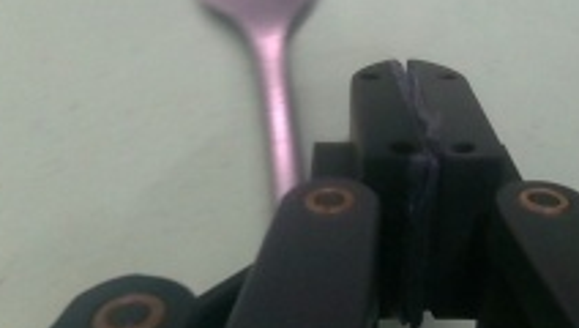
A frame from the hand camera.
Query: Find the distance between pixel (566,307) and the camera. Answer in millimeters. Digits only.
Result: 58
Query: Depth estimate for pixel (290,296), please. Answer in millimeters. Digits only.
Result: 63
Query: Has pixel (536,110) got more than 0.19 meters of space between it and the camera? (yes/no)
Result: No
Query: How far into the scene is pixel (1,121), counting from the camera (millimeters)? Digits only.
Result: 112
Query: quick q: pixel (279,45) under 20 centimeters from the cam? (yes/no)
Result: Yes
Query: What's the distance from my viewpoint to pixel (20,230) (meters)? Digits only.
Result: 0.109
